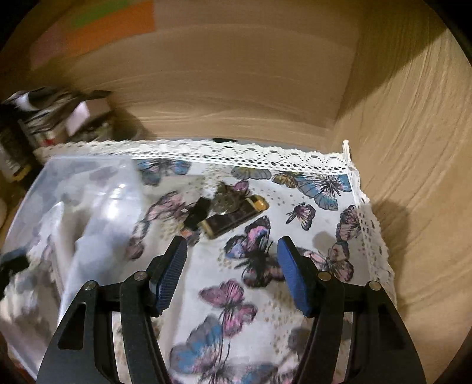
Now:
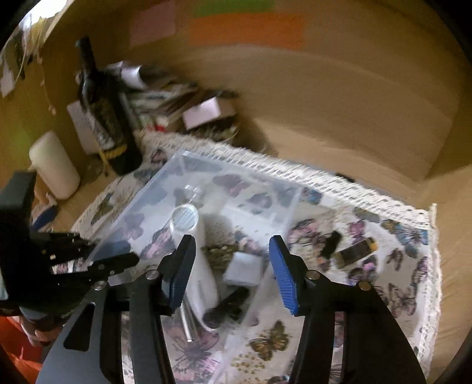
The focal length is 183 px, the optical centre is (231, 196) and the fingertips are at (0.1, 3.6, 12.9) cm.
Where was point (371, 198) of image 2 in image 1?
[254, 153]
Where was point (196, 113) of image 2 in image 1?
[74, 120]
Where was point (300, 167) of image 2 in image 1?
[165, 142]
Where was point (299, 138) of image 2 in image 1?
[171, 114]
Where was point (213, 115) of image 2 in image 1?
[84, 117]
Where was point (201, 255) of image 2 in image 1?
[63, 247]
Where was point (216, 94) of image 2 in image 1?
[87, 97]
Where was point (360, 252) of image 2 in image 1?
[237, 215]
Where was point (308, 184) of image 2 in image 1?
[173, 156]
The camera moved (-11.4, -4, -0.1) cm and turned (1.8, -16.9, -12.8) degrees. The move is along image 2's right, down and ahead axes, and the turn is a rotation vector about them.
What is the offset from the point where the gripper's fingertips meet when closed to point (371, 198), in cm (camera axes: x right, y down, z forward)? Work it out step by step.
In image 1: (254, 153)
Lens distortion: too large to triangulate
Estimated depth ≈ 23.2 cm
Right of the camera ≈ 22.8 cm
Down from the camera ≈ 0.3 cm
From the fingertips = (right, down, depth) − fingertips = (22.8, 0.3, 23.2) − (0.1, 3.6, 12.9) = (22.7, -3.3, 10.3) cm
Between the fingers? no
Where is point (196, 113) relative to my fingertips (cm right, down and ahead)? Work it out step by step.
In image 1: (74, 120)
Lens distortion: too large to triangulate
Estimated depth ≈ 28.6 cm
Right of the camera ≈ -6.0 cm
Down from the camera ≈ -14.1 cm
From the fingertips = (right, down, depth) − fingertips = (-6.0, -14.1, 28.6) − (0.1, 3.6, 12.9) = (-6.1, -17.7, 15.7) cm
Between the fingers? no
